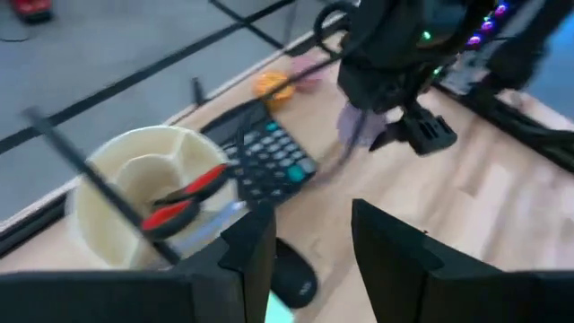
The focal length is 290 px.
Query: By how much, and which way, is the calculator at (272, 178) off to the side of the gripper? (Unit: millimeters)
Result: left: 35
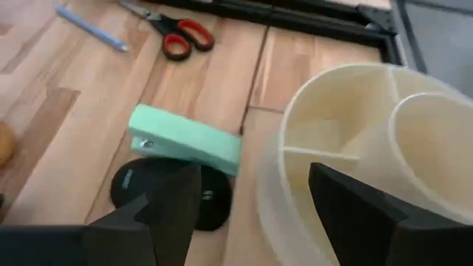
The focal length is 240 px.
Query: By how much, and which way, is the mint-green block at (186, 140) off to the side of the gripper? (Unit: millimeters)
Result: left: 55
